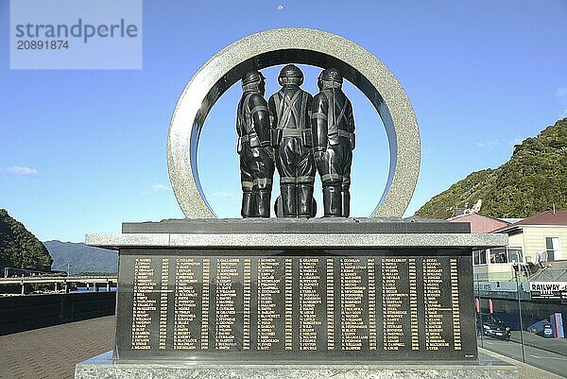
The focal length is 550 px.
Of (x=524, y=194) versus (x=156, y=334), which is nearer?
(x=156, y=334)

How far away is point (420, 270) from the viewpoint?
6543 millimetres

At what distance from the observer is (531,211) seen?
5159cm

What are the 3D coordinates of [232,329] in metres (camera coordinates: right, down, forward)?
(-0.59, 1.64, 6.39)

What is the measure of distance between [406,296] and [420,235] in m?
0.74

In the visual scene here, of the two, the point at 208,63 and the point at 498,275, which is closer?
the point at 208,63

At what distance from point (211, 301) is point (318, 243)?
1.45 meters

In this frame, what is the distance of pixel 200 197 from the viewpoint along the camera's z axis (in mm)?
7863

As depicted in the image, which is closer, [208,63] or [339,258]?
[339,258]

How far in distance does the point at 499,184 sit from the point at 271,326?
6167cm

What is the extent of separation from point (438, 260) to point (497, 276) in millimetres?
8515

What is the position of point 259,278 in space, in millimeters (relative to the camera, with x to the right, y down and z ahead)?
(-288, 1063, 6523)

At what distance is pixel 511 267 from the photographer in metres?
24.5

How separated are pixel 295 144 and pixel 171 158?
6.07ft

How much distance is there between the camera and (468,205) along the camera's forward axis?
68.0 metres

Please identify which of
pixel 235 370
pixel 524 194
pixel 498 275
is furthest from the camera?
pixel 524 194

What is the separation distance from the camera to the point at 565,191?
169 feet

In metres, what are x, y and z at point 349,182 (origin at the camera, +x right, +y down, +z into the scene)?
(0.92, -0.09, 7.64)

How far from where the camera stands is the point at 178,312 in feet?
21.1

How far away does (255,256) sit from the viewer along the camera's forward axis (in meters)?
6.55

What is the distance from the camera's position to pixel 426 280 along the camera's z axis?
6.51 m

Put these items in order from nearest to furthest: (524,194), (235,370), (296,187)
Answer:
(235,370) → (296,187) → (524,194)

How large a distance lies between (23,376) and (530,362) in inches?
367
